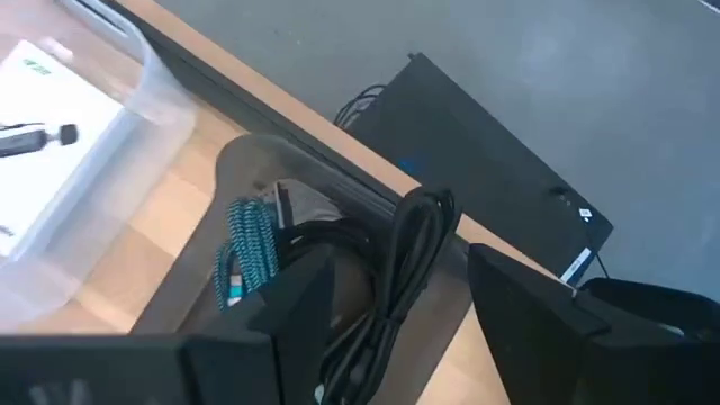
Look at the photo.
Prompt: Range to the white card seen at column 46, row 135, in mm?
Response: 225 millimetres

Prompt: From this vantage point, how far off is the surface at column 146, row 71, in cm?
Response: 23.6 centimetres

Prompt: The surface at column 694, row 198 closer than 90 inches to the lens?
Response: Yes

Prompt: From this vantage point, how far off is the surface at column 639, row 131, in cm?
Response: 118.7 centimetres

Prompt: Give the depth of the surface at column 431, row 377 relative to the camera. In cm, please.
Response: 24.4 centimetres

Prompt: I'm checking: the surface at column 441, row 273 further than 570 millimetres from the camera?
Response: No

